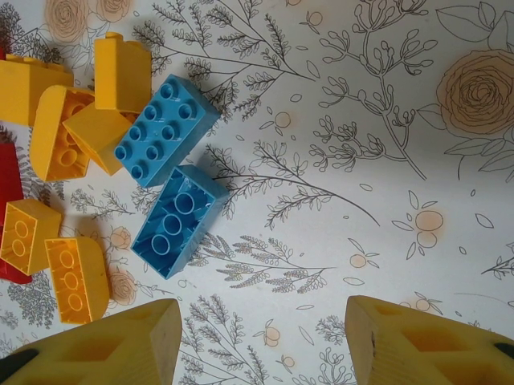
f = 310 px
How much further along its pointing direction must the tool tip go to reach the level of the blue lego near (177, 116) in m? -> For the fingertips to be even with the blue lego near (177, 116), the arm must advance 0.109 metres.
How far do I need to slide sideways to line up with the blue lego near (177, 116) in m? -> The side-to-side move that centers the gripper on the blue lego near (177, 116) is 0.046 metres left.
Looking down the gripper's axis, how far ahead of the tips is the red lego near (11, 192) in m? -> Projected onto the approach axis, the distance from the fingertips to the red lego near (11, 192) comes to 0.156 metres.
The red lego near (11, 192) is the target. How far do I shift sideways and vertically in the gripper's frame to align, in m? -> Aligning the claw with the red lego near (11, 192) in the end effector's frame takes 0.197 metres left and 0.032 metres down.
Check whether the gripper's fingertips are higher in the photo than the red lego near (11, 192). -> No.
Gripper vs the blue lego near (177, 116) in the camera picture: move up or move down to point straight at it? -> In my own camera frame, to point at the blue lego near (177, 116) I have to go up.
